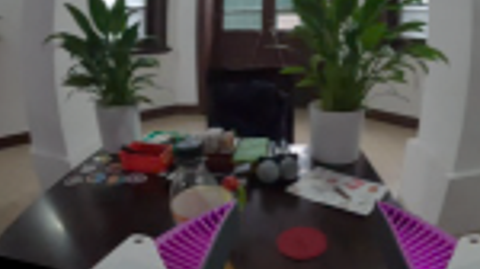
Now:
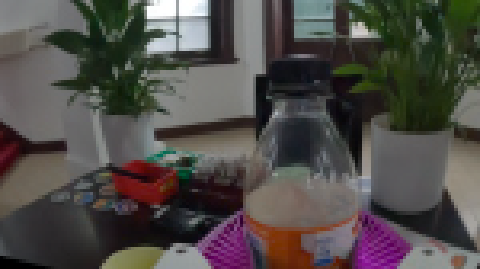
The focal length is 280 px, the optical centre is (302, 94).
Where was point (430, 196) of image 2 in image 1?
[350, 154]
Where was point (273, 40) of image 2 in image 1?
[204, 30]
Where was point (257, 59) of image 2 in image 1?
[189, 49]
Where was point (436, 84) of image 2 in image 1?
[352, 81]
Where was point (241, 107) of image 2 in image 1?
[174, 95]
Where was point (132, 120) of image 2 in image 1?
[127, 110]
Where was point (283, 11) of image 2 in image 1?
[214, 2]
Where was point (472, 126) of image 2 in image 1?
[389, 110]
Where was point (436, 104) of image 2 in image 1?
[352, 94]
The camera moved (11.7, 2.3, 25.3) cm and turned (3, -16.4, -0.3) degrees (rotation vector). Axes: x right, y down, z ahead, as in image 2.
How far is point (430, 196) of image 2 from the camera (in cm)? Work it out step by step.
Same point in image 1: (350, 154)
Lens distortion: too large to triangulate
Depth by eye ≈ 45.4 cm
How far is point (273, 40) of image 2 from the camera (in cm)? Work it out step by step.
Same point in image 1: (204, 30)
Lens distortion: too large to triangulate
Depth by eye ≈ 335.1 cm
